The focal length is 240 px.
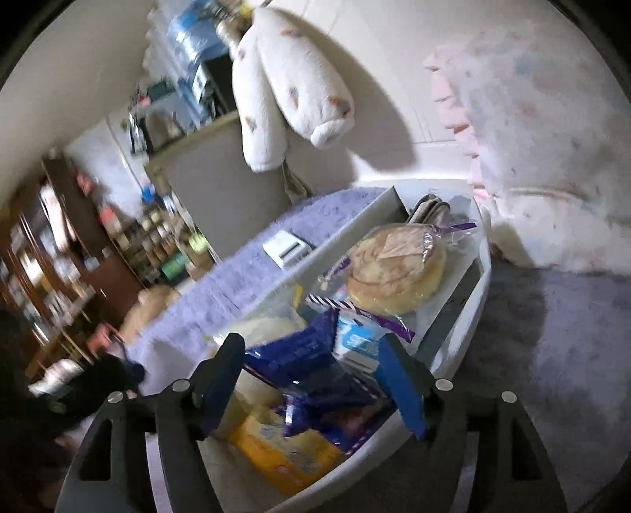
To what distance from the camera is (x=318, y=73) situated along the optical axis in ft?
1.051

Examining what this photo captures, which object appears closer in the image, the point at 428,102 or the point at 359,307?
the point at 359,307

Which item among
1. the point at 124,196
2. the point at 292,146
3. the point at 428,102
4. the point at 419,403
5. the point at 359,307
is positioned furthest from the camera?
the point at 124,196

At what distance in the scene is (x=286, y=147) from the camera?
20.88 inches

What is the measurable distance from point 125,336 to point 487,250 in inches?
67.48

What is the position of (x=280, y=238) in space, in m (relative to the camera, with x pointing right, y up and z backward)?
(-0.071, 0.080, -0.528)

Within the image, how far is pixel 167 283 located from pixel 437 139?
2.412 metres

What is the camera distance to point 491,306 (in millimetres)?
200

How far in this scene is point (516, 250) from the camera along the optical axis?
0.201 metres

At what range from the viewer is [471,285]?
0.147 meters

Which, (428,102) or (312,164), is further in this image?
(312,164)

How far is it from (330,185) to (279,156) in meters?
0.191

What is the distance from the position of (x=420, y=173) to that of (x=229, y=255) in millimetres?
598

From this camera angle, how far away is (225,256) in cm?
74.1

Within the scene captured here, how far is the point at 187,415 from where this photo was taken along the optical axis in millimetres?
61

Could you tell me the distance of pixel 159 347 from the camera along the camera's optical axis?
10.60 inches

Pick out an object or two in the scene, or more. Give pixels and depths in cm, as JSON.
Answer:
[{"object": "blue wrapper", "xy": [300, 354], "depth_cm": 14.9}, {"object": "white power bank", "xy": [286, 247], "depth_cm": 48.3}, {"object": "yellow pack", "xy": [288, 453], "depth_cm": 15.8}, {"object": "white storage box", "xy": [477, 291], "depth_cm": 13.5}, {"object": "wrapped round bread", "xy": [394, 272], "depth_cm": 17.0}]

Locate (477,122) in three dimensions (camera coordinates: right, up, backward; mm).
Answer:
(202, 187, -202)
